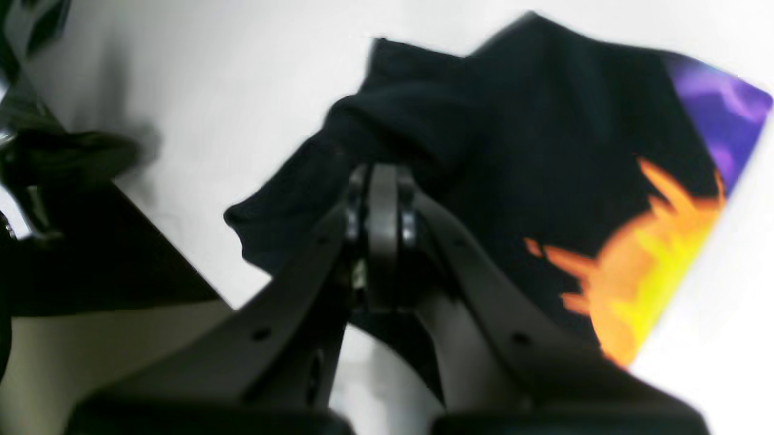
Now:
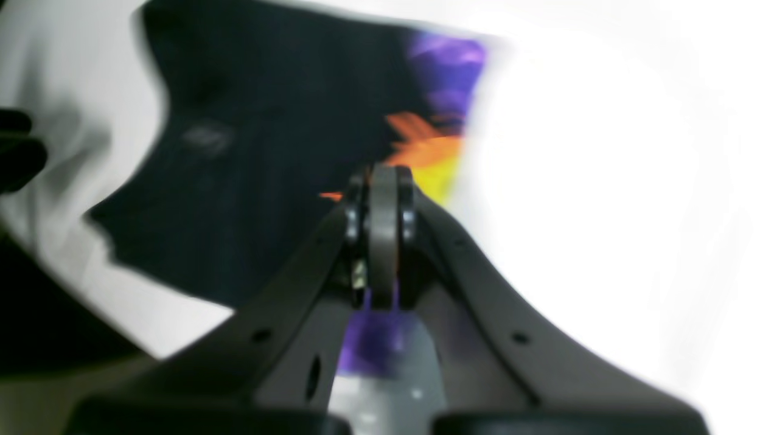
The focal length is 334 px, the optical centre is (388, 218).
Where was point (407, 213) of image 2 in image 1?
on the gripper
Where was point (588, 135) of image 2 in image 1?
out of view
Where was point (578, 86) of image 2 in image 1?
out of view
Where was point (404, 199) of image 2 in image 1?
on the gripper
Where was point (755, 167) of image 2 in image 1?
out of view
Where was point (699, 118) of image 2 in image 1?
out of view
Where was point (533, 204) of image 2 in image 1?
[759, 294]
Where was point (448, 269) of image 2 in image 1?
on the gripper
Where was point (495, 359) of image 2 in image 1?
on the gripper
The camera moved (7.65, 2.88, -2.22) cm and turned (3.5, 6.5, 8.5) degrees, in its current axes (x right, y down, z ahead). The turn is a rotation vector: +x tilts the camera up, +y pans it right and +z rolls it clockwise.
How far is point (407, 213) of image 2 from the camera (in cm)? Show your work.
Match in image 1: it moves with the camera, so can't triangulate
Depth by eye ≈ 9.4 cm
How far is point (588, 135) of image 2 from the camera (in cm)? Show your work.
Match in image 1: out of view, so can't triangulate
Depth by eye ≈ 18.7 cm
